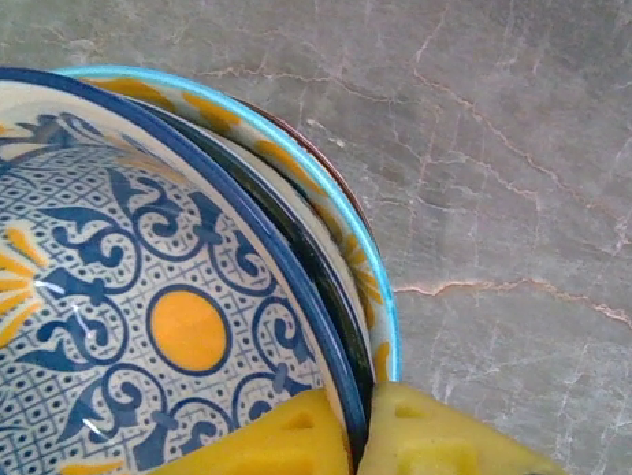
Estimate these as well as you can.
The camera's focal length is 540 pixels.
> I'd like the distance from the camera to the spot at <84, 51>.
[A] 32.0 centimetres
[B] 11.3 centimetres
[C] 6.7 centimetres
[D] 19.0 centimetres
[D]
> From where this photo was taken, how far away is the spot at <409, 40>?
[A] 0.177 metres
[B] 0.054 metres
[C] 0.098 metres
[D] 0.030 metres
[A]
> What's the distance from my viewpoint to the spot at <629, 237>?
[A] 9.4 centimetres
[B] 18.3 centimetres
[B]
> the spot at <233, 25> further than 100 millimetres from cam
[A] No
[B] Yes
[B]
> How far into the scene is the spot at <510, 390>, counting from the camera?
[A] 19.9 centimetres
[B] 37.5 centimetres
[A]
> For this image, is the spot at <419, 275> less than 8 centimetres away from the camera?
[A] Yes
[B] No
[B]
